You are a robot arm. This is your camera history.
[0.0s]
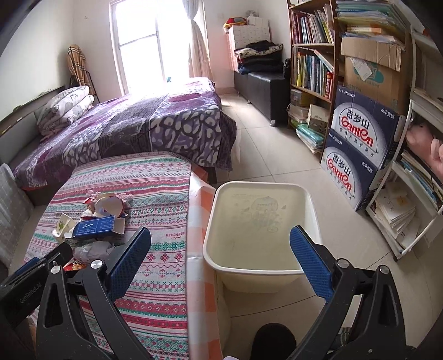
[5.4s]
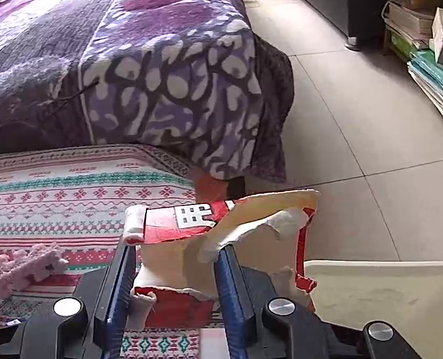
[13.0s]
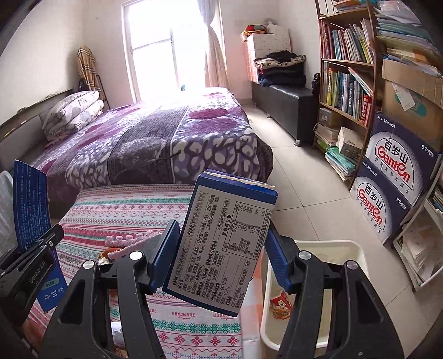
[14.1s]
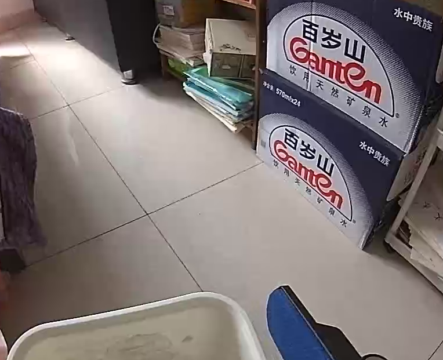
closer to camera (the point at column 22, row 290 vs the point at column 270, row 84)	The point at column 22, row 290
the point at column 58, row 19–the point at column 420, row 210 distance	1731 millimeters
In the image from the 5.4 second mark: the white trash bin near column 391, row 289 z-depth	312 millimeters
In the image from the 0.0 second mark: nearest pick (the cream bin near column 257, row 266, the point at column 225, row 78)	The cream bin near column 257, row 266
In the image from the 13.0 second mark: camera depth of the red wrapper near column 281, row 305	360 millimeters
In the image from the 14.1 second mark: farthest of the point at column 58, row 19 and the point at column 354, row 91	The point at column 58, row 19
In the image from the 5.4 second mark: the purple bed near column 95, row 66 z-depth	473 millimeters
